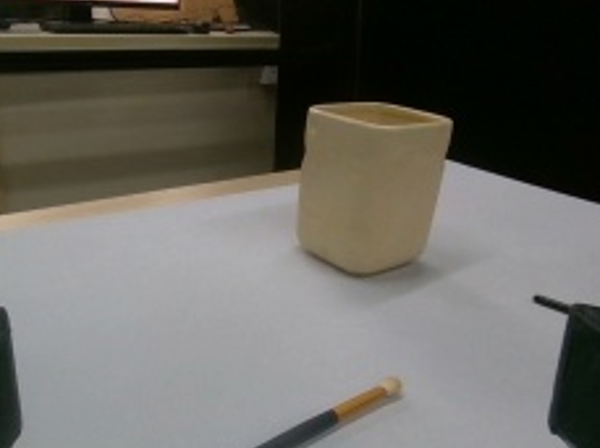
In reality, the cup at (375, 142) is four inches wide.
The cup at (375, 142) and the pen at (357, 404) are seven inches apart.
